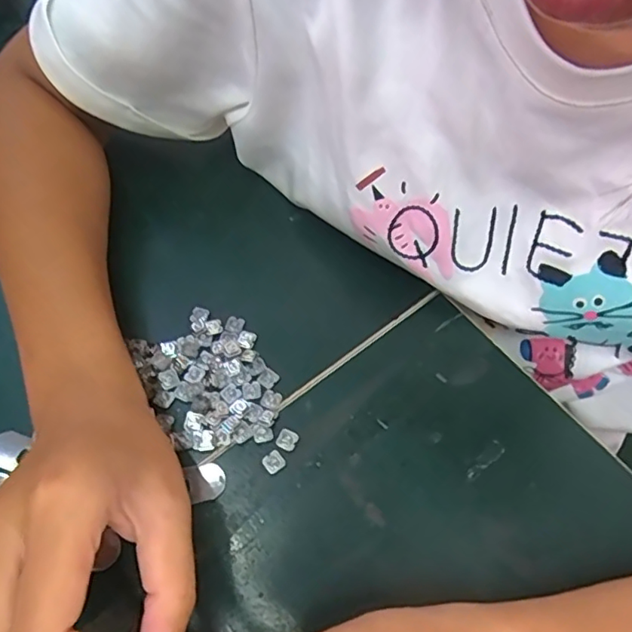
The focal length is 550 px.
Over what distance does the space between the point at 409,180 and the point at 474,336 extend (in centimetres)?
10.2

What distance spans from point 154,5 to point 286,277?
0.166 metres

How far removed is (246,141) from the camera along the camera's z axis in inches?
14.02

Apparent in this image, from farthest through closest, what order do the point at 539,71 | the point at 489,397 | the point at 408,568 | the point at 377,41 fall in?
1. the point at 489,397
2. the point at 408,568
3. the point at 377,41
4. the point at 539,71

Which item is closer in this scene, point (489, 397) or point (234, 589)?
point (234, 589)

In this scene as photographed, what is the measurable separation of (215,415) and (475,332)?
156 mm

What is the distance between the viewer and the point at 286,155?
34.4 cm

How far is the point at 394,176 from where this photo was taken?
0.283 m

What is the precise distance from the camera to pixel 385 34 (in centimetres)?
23.9

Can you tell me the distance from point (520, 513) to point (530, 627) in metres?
0.086

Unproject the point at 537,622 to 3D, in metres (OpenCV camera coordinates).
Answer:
(0.079, 0.110, 0.198)

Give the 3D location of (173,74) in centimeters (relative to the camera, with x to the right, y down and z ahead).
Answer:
(-8.1, -13.7, 31.5)

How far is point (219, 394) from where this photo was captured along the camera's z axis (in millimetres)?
305

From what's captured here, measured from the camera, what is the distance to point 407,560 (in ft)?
0.880

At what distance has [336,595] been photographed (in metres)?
0.259

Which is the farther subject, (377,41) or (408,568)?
(408,568)

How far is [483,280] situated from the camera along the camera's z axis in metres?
0.307

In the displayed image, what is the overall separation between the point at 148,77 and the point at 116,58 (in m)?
0.020

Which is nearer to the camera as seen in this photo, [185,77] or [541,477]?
[541,477]

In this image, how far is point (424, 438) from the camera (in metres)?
0.296

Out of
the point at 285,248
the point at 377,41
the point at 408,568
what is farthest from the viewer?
the point at 285,248

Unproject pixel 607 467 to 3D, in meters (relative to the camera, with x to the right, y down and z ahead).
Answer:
(0.148, 0.077, 0.282)

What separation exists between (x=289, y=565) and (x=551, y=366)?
0.716 ft
